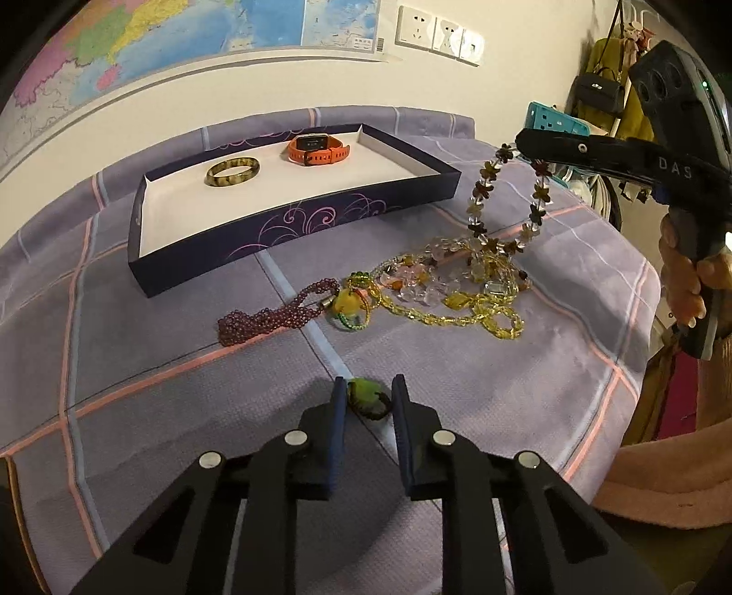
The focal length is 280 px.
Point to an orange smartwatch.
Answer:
(318, 149)

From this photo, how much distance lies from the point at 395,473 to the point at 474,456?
5.3 cm

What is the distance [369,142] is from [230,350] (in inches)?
13.31

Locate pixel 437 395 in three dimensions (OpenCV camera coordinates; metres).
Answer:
(0.036, 0.040, 0.134)

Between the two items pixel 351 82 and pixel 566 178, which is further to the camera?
pixel 566 178

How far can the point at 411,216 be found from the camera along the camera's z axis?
0.235 metres

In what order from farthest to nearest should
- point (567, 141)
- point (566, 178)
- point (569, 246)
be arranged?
point (566, 178) → point (569, 246) → point (567, 141)

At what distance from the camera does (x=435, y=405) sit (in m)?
0.131

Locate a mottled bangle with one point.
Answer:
(232,172)

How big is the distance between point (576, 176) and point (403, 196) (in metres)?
0.877

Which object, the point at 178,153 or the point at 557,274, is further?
the point at 178,153

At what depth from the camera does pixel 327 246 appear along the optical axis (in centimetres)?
19.7

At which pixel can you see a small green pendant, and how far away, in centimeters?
[366,396], 12.3 centimeters

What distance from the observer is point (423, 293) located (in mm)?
178

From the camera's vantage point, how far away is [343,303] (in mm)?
155

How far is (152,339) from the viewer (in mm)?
131

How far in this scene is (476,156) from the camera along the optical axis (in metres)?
0.391

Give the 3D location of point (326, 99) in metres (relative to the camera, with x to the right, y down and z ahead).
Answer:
(-0.066, -0.359, 0.358)

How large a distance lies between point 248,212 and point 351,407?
0.606 ft

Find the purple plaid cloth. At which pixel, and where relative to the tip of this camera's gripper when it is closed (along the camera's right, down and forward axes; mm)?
[183,321], offset (-110, -32, 12)

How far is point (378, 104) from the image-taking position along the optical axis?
40.9 centimetres

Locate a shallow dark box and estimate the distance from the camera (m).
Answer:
(298, 220), 0.188 m

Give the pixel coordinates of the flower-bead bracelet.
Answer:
(506,197)
